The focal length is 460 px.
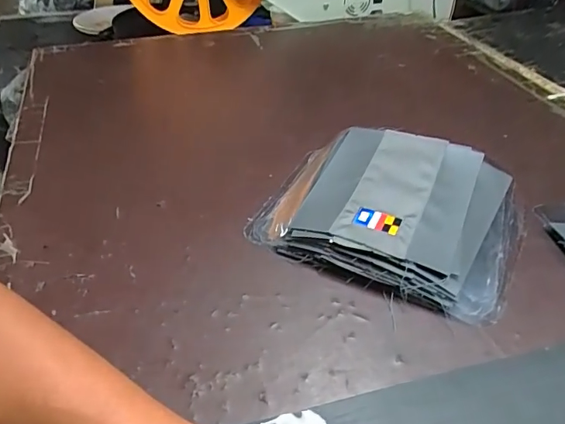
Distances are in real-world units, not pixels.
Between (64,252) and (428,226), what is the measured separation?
1.319 feet

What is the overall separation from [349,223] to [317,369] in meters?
0.171

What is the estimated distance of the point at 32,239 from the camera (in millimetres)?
519

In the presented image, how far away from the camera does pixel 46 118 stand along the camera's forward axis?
77.0 cm

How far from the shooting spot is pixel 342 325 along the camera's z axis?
439 millimetres

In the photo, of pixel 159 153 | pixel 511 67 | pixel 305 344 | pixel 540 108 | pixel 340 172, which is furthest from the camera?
pixel 511 67

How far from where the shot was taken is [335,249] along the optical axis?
0.487m

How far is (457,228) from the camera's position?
0.512 metres

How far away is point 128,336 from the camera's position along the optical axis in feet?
1.386

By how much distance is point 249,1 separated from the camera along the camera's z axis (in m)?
1.158

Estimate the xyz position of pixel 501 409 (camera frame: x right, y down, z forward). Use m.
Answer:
(0.177, 0.160, 0.374)

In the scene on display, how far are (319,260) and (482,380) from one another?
0.616 feet

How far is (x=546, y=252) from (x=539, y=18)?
89.8 centimetres

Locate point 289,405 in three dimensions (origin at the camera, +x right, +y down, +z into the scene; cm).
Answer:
(0.6, 15.7, 37.2)

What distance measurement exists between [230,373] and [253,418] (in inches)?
1.82

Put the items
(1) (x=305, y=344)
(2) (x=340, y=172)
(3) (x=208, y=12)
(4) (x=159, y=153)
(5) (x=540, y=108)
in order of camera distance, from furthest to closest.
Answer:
1. (3) (x=208, y=12)
2. (5) (x=540, y=108)
3. (4) (x=159, y=153)
4. (2) (x=340, y=172)
5. (1) (x=305, y=344)

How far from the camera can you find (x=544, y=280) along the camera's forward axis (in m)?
0.492

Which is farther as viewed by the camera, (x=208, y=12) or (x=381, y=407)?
(x=208, y=12)

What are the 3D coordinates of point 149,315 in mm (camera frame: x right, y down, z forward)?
(-129, 100, 443)

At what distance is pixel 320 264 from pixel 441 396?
0.172 meters

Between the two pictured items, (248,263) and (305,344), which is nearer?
(305,344)

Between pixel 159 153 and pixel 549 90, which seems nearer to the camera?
pixel 159 153

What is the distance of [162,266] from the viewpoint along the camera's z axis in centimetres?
50.2
